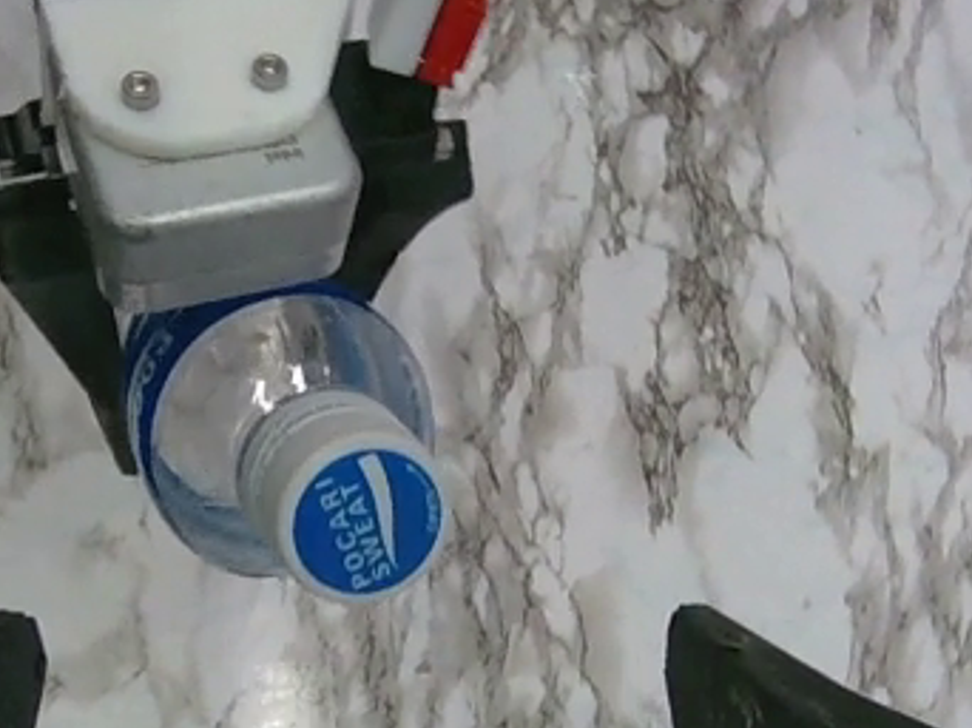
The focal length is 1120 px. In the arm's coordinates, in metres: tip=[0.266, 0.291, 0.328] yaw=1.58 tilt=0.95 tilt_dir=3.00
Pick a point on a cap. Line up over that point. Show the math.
Cap: pixel (339, 482)
Spot straight below the gripper: (215, 584)
Offset right in the image ~ 0.003 m
Offset up in the image ~ 0.022 m
Image right, in the arm's axes = (cos(yaw), sin(yaw)) = (cos(1.58), sin(1.58)) = (-0.009, 1.000)
Image up, in the arm's axes = (-sin(yaw), cos(yaw)) = (-1.000, -0.009)
Move = offset right * image right + offset up * image up = 0.003 * (-0.009, 1.000) + 0.022 * (-1.000, -0.009) = (-0.022, 0.003) m
Goal = tip + move = (0.266, 0.291) + (-0.022, 0.003) = (0.244, 0.294) m
Length of the move = sqrt((-0.022)**2 + 0.003**2) = 0.022 m
Lined up before the move (within 0.02 m)? 0.022 >= 0.02, so no
